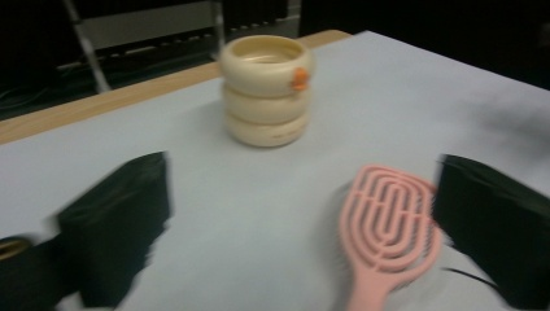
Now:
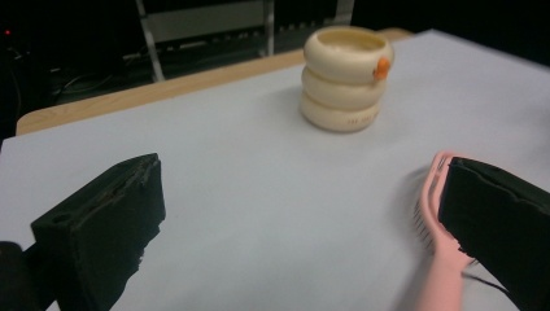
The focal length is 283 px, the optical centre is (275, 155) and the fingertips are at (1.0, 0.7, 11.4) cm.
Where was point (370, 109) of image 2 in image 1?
[296, 121]
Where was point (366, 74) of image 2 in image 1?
[281, 87]
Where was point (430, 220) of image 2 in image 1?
[347, 248]
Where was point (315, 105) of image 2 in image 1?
[238, 122]
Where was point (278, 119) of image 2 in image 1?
[202, 138]
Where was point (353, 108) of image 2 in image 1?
[276, 122]
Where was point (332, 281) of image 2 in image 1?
out of view
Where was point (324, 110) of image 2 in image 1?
[248, 126]
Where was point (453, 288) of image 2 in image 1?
out of view
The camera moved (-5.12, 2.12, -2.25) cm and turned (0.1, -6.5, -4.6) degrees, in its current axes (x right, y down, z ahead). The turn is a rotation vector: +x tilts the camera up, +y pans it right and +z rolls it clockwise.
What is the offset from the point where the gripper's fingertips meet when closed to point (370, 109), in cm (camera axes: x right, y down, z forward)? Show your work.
Match in image 1: (296, 121)
Lens distortion: small
Without the rotation = (296, 121) rotated by (-0.1, 6.5, 4.6) degrees = (331, 124)
Parallax in x = 331 - 370 = -39 px
Pixels from centre = 331 - 275 = 56 px
Depth = (focal length × move right - pixels from centre × move ahead) / parallax = (283 × (-5.12) - 56 × (-2.25)) / (-39) = (-1448.96 - (-126)) / (-39) = -1322.96 / (-39) = 33.9 cm
Right of the camera ≈ 11.5 cm
Down from the camera ≈ -5.6 cm
From the fingertips = (right, down, depth) - fingertips = (11.5, -5.6, 33.9) - (1.0, 0.7, 11.4) = (10.5, -6.3, 22.5) cm
Would the fingertips close on that exact spot? no
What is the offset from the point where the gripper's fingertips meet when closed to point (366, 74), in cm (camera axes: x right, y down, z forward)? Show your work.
Match in image 1: (281, 87)
Lens distortion: small
Without the rotation = (281, 87) rotated by (-0.1, 6.5, 4.6) degrees = (319, 89)
Parallax in x = 319 - 366 = -47 px
Pixels from centre = 319 - 275 = 44 px
Depth = (focal length × move right - pixels from centre × move ahead) / parallax = (283 × (-5.12) - 44 × (-2.25)) / (-47) = (-1448.96 - (-99)) / (-47) = -1349.96 / (-47) = 28.7 cm
Right of the camera = (x - centre x) × depth / focal length = (366 - 275) × 28.7 / 283 = 9.2 cm
Down from the camera = (y - centre y) × depth / focal length = (74 - 155) × 28.7 / 283 = -8.2 cm
From the fingertips = (right, down, depth) - fingertips = (9.2, -8.2, 28.7) - (1.0, 0.7, 11.4) = (8.2, -8.9, 17.3) cm
Would the fingertips close on that exact spot? no
